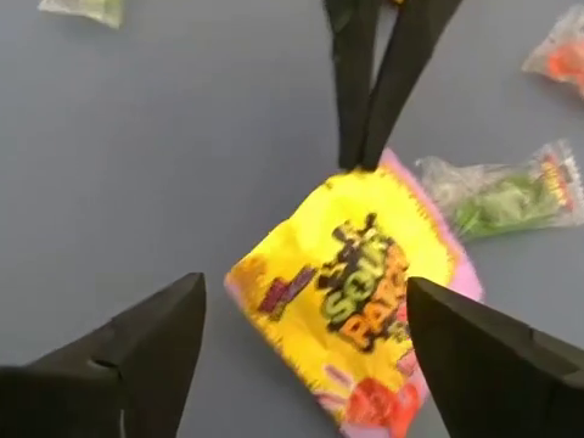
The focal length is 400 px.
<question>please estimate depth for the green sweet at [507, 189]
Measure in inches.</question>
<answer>Approx. 6.8 in</answer>
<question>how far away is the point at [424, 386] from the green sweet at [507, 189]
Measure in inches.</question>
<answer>Approx. 3.8 in</answer>
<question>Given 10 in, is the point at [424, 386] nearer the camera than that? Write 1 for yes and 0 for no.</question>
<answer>1</answer>
